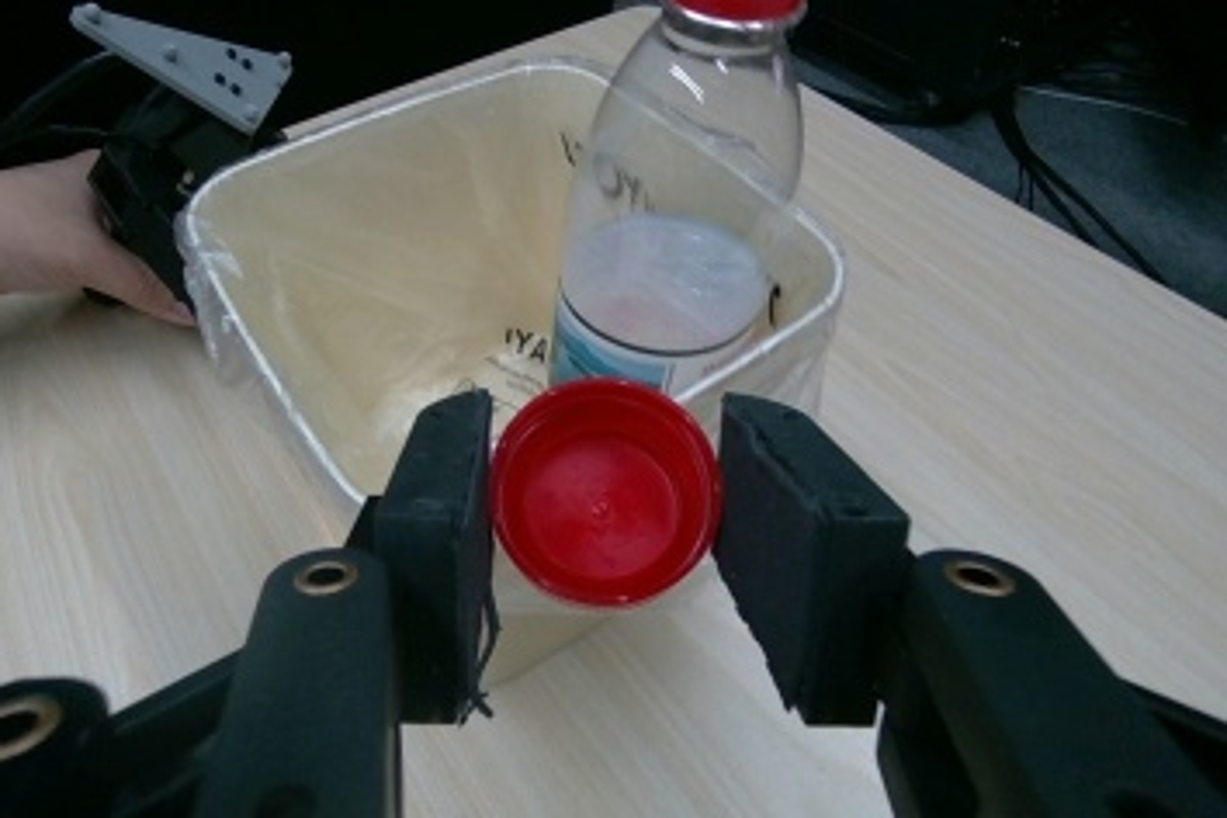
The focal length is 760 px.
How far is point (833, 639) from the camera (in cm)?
7.5
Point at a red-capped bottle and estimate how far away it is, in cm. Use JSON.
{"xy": [670, 282], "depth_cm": 19.7}
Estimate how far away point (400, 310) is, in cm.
32.1
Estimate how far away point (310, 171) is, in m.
0.259
